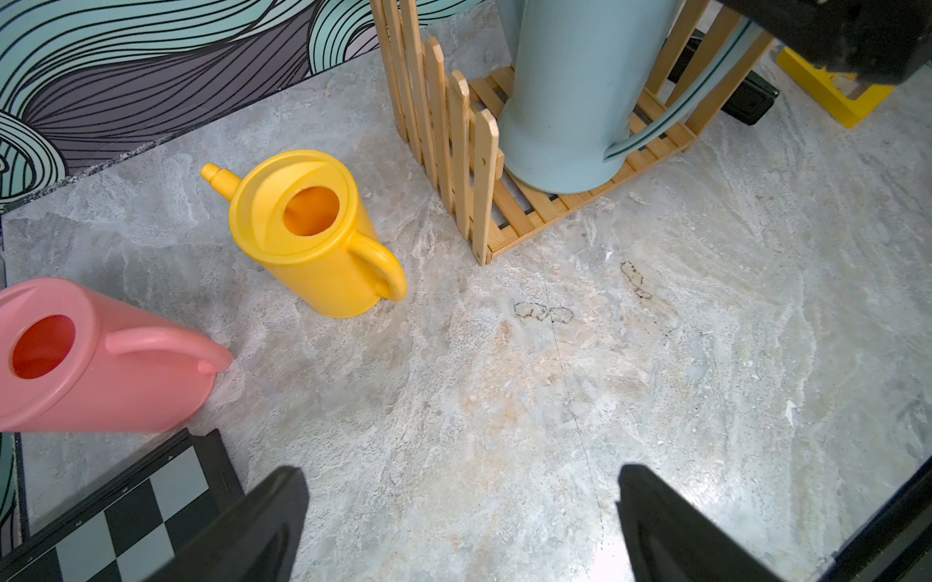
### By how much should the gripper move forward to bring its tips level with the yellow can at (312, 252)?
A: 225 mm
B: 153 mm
B

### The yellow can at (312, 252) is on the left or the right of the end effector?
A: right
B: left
B

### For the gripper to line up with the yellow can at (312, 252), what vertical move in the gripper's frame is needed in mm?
Up 11 mm

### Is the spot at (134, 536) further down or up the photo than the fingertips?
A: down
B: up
A

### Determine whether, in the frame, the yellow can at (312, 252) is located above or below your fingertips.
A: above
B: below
A

